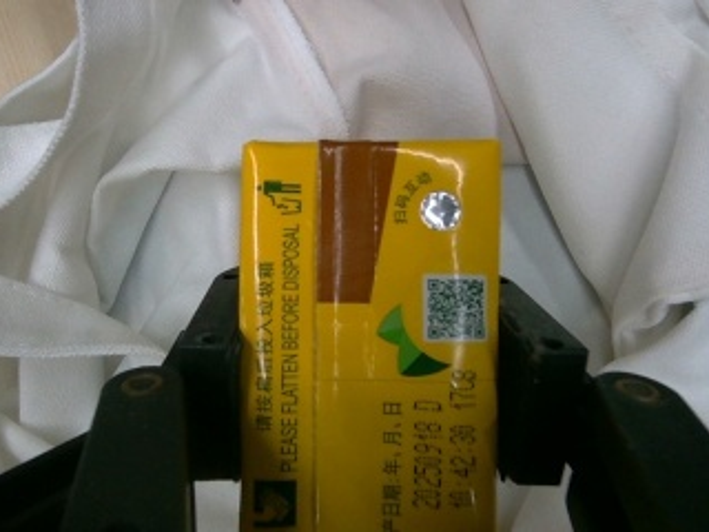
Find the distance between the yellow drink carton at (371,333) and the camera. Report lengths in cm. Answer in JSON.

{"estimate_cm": 7.0}

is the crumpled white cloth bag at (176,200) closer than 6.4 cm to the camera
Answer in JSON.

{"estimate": false}

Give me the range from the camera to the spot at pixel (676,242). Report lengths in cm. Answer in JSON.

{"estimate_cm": 14.6}

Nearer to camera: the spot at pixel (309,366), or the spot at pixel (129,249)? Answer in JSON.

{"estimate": "spot at pixel (309,366)"}

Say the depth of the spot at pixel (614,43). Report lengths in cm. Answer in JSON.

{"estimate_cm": 16.4}

